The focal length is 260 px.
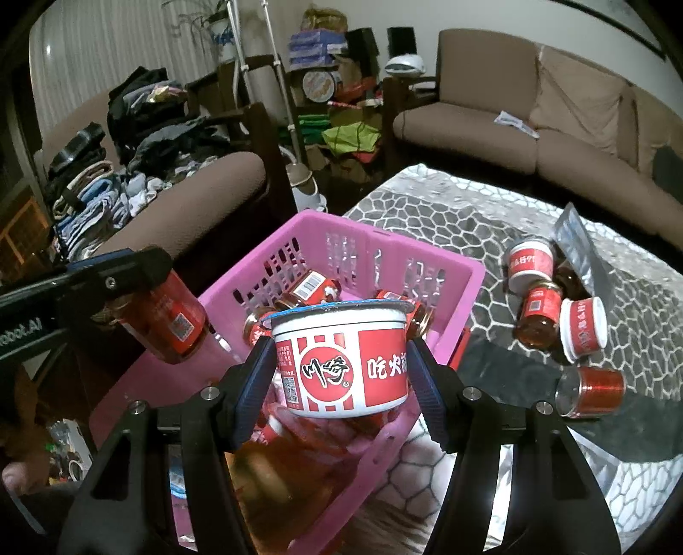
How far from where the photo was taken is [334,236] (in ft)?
0.927

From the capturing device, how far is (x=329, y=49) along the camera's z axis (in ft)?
4.064

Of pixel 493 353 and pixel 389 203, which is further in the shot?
pixel 389 203

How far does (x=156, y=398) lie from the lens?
0.182m

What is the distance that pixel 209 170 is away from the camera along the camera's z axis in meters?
0.708

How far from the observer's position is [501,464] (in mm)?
153

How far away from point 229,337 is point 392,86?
44.45 inches

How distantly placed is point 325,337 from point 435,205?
1.337ft

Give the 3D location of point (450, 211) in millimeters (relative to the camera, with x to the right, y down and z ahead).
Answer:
(190, -109, 417)

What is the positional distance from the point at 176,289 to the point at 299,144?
4.063 ft

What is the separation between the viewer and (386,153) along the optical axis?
113.2 cm

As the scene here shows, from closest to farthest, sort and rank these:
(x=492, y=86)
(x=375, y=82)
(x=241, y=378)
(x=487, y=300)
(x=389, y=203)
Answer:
(x=241, y=378) < (x=487, y=300) < (x=389, y=203) < (x=492, y=86) < (x=375, y=82)

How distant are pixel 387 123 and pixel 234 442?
123.0cm

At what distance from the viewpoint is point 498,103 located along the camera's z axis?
0.983 metres

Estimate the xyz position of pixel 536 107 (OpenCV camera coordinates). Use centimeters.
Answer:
(98.9, -83.7, 83.8)

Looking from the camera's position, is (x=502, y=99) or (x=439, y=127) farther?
(x=502, y=99)

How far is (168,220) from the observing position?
1.923ft

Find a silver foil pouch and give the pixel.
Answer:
(576, 252)
